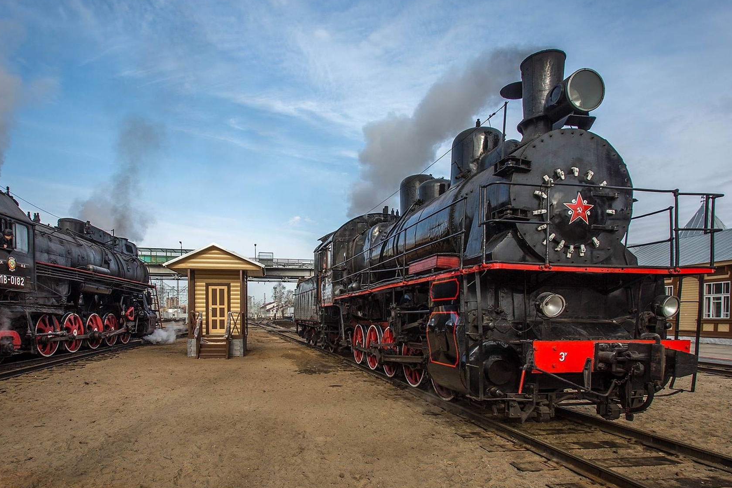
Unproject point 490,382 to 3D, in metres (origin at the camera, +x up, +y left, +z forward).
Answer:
(-1.59, -1.43, 5.48)

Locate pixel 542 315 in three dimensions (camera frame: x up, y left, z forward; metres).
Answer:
(-0.82, -2.03, 5.50)

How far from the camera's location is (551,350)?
16.5 feet

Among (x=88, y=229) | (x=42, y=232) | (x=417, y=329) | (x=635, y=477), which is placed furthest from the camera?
(x=88, y=229)

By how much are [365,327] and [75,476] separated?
743 cm

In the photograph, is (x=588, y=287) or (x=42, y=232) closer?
(x=588, y=287)

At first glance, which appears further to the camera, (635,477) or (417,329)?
(417,329)

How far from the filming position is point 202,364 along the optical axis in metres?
12.3

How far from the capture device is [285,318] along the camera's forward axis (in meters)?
52.4

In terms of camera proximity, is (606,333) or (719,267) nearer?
(606,333)

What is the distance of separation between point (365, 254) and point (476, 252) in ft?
19.8

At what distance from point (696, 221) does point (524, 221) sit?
30.3 meters

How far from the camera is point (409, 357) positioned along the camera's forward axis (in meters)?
7.95

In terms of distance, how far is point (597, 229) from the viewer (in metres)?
6.07

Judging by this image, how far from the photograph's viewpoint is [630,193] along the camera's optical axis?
636 centimetres

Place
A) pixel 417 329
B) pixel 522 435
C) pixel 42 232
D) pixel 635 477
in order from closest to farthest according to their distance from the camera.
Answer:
pixel 635 477 → pixel 522 435 → pixel 417 329 → pixel 42 232

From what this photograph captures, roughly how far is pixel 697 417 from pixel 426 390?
3.89 m

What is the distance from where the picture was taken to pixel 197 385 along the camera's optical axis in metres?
9.16

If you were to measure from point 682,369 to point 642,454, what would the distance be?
45.1 inches

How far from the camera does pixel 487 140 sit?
8043 millimetres

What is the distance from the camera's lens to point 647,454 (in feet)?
16.2

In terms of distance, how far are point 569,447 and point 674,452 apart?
1005 millimetres

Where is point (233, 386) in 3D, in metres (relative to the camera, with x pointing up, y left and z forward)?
(-2.70, 2.52, 8.96)
